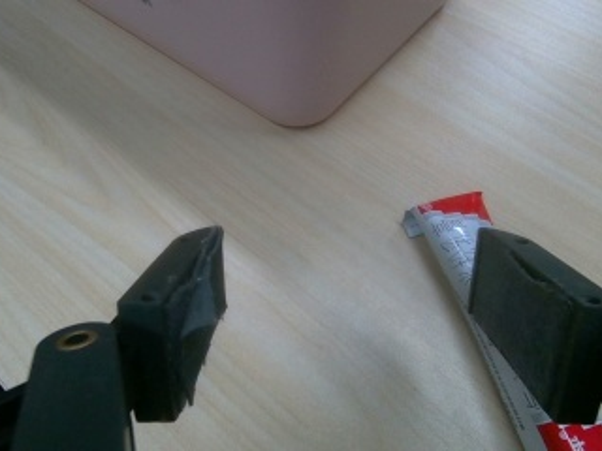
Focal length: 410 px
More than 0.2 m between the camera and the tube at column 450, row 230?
No.
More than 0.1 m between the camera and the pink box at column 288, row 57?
Yes.
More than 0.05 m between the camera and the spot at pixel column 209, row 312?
Yes.
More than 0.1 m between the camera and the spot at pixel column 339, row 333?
Yes.
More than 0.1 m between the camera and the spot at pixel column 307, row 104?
Yes.
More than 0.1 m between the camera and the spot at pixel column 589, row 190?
Yes.
